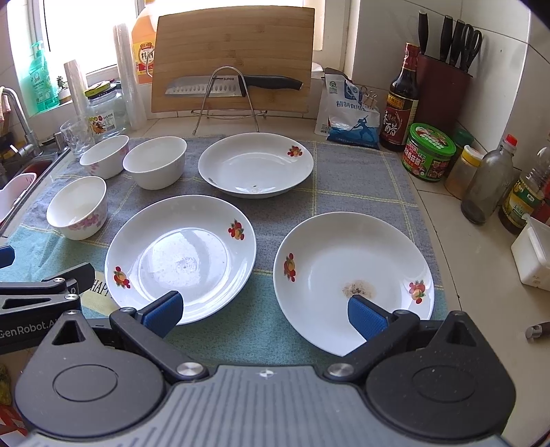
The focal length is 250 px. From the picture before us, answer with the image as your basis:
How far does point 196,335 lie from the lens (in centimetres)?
23.7

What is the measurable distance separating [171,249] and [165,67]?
0.427 metres

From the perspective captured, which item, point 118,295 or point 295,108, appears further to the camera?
point 295,108

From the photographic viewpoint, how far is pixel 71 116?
578 millimetres

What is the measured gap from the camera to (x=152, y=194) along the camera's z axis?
1.246ft

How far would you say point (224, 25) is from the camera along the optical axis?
1.302 ft

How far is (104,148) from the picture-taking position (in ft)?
1.410

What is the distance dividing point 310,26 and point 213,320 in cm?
54.7

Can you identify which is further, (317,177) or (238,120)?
(238,120)

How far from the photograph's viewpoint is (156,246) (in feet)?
0.997

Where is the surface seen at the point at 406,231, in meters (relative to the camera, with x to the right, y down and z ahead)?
(0.198, -0.007, 0.323)

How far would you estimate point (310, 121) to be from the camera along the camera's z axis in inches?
22.19

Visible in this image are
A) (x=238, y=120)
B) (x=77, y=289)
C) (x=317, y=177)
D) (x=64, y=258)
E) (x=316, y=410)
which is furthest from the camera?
(x=238, y=120)

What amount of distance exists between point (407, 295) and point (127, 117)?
69.4 centimetres

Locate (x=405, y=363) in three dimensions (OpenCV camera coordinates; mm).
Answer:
(35, 32, 52)

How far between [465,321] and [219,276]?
244mm

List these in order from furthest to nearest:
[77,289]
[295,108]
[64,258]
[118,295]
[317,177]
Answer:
[295,108]
[317,177]
[64,258]
[118,295]
[77,289]

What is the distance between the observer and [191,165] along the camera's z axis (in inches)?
16.98

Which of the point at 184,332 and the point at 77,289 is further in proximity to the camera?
the point at 184,332

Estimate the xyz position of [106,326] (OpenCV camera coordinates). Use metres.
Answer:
(-0.058, 0.033, 0.076)

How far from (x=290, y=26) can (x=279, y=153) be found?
28.4 centimetres

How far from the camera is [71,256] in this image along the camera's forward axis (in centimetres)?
29.6

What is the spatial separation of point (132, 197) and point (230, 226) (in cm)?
19.3
